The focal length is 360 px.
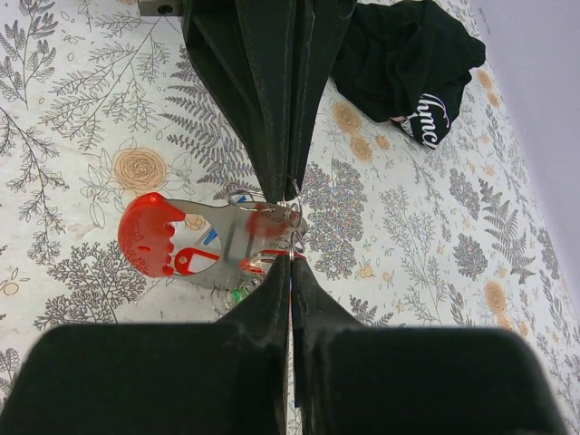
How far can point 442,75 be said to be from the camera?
1.408ft

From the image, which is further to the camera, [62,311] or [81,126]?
[81,126]

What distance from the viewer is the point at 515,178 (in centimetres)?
55.0

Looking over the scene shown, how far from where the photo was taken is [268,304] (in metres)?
0.09

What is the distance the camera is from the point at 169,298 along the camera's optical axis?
0.26m

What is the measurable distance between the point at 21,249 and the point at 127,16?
0.726ft

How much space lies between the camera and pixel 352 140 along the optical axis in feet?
1.32

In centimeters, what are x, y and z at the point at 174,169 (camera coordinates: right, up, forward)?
(-9.8, 4.3, 29.1)

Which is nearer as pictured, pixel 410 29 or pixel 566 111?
pixel 410 29

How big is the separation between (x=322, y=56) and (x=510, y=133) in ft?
1.94

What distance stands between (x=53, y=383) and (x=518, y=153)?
2.260ft

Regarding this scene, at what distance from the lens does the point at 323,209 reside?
13.85 inches

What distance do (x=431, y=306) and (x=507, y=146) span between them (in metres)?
0.35

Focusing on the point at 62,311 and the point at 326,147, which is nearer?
the point at 62,311

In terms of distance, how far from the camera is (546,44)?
1.884 feet

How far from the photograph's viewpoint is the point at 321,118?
0.39 metres

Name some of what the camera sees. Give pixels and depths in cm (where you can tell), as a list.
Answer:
- white logo [427, 121]: 42.4 cm
- thin wire keyring [296, 219]

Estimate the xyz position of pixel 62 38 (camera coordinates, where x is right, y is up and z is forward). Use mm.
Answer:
(-184, 146, 280)
